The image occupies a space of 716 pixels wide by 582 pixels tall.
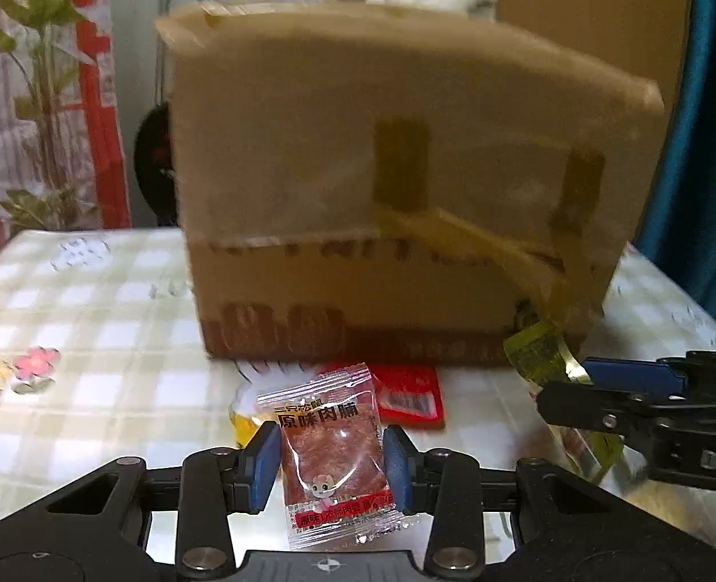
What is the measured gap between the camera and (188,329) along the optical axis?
0.322 m

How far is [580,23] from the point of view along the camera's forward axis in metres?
0.493

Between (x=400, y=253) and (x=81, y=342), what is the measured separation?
0.859 ft

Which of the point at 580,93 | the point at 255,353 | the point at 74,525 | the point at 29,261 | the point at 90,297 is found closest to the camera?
the point at 74,525

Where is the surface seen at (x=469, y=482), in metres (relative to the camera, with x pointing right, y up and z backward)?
(0.025, -0.041, -0.085)

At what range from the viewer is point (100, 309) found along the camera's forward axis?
33.2cm

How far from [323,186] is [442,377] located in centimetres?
16.0

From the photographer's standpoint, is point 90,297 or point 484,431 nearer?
point 484,431

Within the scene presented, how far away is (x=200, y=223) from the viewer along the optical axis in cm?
23.4

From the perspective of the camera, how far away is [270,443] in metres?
0.121

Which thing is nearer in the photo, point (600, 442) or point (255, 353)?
point (600, 442)

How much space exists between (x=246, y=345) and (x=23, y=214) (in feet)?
2.720

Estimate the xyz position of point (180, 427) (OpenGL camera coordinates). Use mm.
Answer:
(-112, -85, -244)

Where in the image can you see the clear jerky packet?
[333, 454]

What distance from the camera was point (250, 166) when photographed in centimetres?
21.7

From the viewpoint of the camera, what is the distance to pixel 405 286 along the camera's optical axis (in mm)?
266

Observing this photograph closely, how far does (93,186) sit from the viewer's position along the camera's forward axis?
0.913 meters

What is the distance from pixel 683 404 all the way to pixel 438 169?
16.7 centimetres

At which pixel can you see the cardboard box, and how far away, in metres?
(396, 203), 0.232 metres
